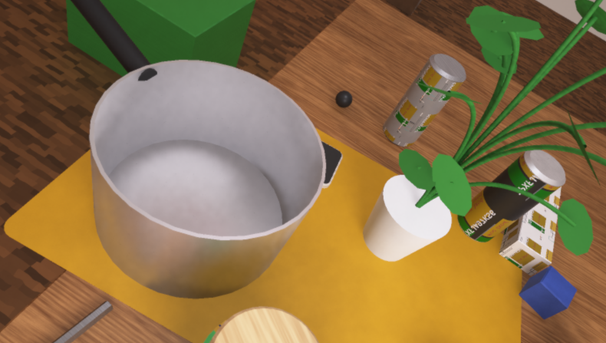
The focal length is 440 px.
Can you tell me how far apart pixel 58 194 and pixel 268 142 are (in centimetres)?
21.5

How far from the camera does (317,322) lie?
42.7 centimetres

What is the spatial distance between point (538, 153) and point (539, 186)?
0.04 metres

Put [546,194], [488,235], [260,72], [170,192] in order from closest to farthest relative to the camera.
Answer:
1. [170,192]
2. [546,194]
3. [488,235]
4. [260,72]

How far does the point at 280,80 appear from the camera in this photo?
640 millimetres

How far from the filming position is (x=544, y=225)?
1.916ft

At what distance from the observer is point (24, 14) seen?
5.879 ft

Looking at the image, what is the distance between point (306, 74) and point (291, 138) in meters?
0.24

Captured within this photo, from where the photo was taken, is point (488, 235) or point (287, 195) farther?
point (488, 235)

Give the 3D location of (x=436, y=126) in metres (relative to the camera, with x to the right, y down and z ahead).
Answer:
(0.214, -0.073, 0.708)

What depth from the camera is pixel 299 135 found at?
444 millimetres

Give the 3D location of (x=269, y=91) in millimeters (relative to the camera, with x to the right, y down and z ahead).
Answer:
(-34, -81, 446)

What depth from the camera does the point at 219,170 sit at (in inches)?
19.46

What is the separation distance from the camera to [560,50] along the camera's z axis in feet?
1.08

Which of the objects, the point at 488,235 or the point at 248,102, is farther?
the point at 488,235

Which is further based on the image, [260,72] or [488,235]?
[260,72]

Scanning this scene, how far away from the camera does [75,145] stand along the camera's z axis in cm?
149.6

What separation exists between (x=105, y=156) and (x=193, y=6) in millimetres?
1326

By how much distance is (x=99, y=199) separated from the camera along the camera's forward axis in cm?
34.6

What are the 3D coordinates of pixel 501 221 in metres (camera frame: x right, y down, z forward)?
(0.240, 0.060, 0.534)

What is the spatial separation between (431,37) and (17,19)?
5.579 ft

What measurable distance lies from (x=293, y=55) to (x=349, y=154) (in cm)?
178.5

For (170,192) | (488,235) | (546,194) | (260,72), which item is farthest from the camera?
(260,72)
